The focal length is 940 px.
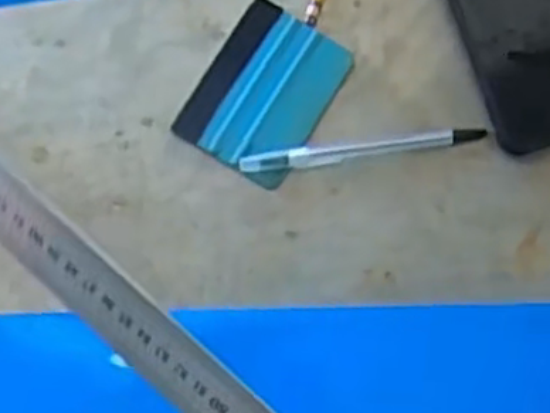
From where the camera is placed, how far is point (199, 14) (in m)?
0.57

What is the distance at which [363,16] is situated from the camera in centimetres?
57.6

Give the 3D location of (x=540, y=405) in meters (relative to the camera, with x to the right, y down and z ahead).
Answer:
(0.264, 0.197, 0.913)

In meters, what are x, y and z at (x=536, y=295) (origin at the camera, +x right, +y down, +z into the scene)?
(0.155, 0.053, 0.548)

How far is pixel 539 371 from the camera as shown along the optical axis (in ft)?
2.98

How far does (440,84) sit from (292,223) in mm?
124

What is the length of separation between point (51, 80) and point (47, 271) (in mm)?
209

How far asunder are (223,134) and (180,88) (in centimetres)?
3.8

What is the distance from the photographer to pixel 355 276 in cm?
54.9

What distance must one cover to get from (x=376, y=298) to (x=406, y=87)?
0.13m

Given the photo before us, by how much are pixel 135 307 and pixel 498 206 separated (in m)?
0.27

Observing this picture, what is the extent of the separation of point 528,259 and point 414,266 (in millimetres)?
68

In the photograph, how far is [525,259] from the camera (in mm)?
551

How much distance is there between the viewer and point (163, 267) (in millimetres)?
544

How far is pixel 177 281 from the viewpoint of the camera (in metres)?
0.54

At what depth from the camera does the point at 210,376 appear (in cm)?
36.5

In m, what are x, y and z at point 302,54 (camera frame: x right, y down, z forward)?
(0.017, -0.091, 0.567)

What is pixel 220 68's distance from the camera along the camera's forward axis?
0.57 meters
